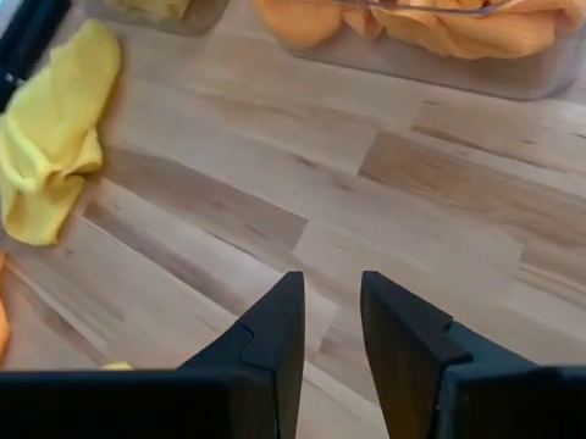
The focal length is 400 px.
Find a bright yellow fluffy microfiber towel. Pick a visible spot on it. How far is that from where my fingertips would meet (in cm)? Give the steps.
Where the fingertips would meet: at (338, 288), depth ~ 10.9 cm
Bright yellow fluffy microfiber towel: at (47, 145), depth ~ 39.8 cm
Forward = object depth - fingertip depth = 39.8 - 10.9 = 28.9 cm
Right of the fingertips ~ -26.7 cm
Down from the fingertips ~ -9.5 cm
Total distance = sqrt(forward**2 + right**2 + down**2) = sqrt(28.9**2 + (-26.7)**2 + (-9.5)**2) = 40.5 cm
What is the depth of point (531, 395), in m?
0.041
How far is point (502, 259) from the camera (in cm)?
23.9
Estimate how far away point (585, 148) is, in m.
0.238
